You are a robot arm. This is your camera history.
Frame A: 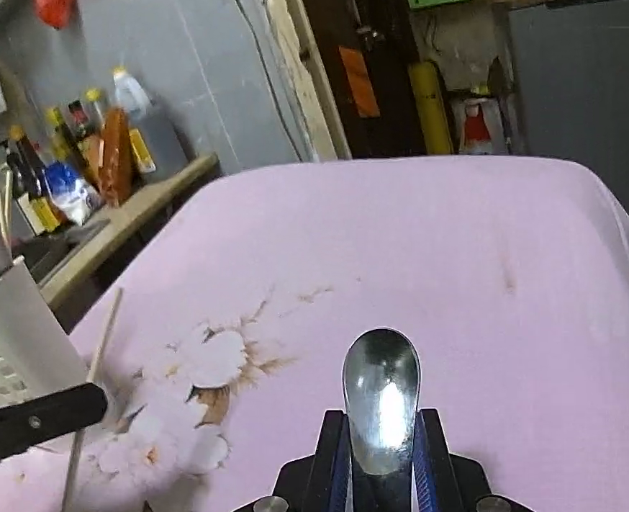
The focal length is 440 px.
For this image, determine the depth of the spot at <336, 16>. About 1267 millimeters.
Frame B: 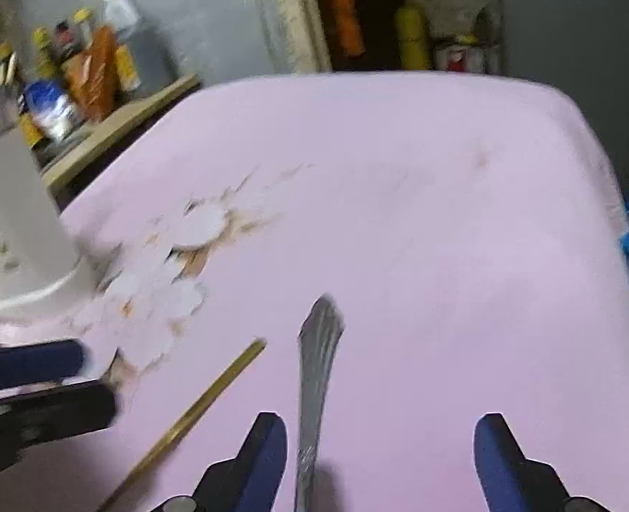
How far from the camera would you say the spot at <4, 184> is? The spot at <4, 184> sits about 232 millimeters away.
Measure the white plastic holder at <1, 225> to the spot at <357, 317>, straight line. roughly 239 millimeters
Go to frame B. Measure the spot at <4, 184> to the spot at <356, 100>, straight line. Straight line: 318 millimeters.
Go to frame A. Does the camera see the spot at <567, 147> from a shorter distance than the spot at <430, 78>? yep
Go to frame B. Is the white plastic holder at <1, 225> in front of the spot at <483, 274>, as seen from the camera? nope
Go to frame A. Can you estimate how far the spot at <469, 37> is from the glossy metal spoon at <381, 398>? 1959 millimeters
